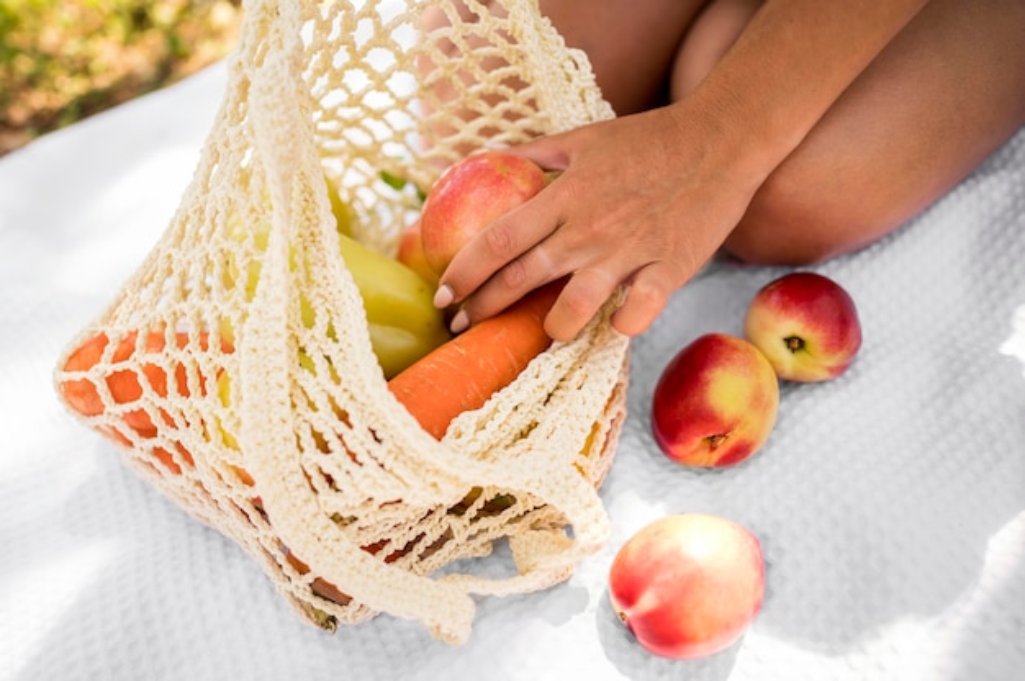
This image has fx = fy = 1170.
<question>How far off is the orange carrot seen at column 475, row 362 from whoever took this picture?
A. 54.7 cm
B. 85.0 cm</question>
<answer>A</answer>
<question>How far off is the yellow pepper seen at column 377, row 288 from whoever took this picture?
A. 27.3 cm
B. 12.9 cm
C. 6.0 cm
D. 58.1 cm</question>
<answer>D</answer>
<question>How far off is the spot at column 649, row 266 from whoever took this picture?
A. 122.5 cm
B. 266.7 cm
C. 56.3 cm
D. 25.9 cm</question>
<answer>C</answer>
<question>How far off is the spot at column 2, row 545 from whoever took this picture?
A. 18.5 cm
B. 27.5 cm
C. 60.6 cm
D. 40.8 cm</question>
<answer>C</answer>
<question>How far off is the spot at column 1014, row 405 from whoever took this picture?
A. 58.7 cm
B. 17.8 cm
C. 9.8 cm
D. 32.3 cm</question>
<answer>A</answer>
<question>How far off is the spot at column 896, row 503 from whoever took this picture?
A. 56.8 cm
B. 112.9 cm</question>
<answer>A</answer>
